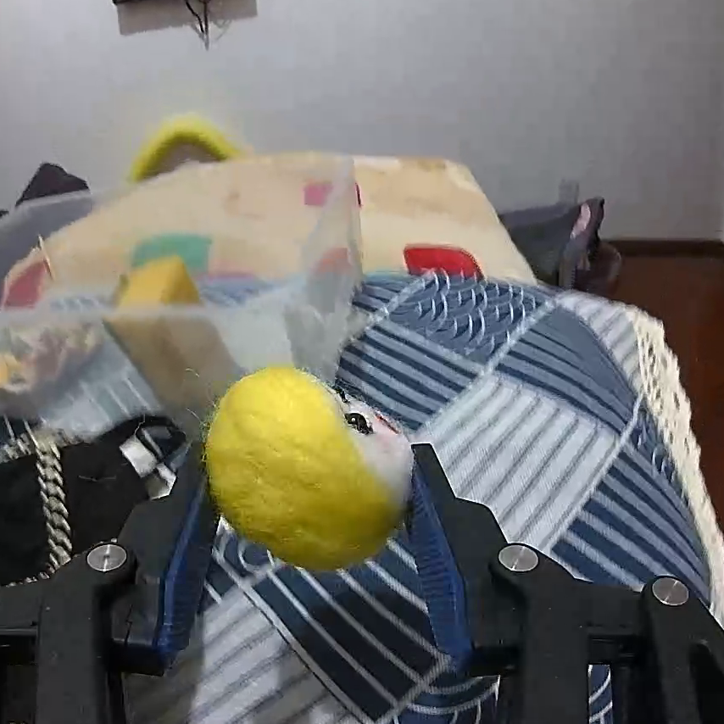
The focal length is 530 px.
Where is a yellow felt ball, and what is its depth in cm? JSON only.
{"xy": [297, 475], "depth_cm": 9.9}
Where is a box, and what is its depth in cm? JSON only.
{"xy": [153, 314], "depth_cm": 19.1}
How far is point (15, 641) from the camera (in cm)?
6.1
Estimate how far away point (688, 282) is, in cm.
159.1
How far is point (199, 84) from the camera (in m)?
1.435
